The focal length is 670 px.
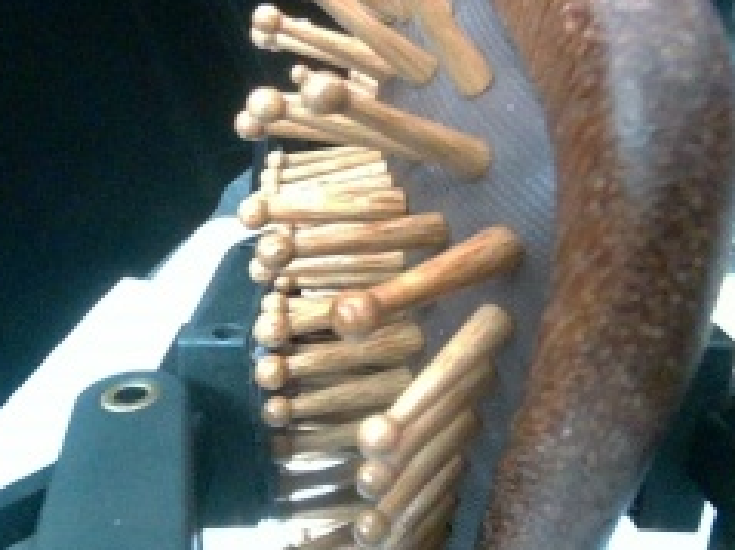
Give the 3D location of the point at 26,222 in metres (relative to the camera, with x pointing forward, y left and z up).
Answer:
(1.099, 0.568, 0.088)

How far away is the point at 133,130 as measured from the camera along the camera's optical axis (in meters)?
1.237

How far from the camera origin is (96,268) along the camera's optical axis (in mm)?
1208

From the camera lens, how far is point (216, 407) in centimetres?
8.2

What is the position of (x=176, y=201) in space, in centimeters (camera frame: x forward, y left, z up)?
(133.9, 38.4, 15.0)

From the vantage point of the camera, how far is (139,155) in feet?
4.122

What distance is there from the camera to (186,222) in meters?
1.364

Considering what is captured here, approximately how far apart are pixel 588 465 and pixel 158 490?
0.039 m

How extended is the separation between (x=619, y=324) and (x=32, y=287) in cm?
121.6

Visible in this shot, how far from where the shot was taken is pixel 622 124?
0.052m

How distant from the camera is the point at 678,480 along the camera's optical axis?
8.3 cm

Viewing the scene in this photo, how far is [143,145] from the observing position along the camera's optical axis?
1.258 meters

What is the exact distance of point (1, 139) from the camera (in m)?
1.051

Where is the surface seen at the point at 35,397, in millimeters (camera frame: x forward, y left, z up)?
(454, 226, -83)

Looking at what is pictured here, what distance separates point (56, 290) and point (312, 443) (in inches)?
46.90
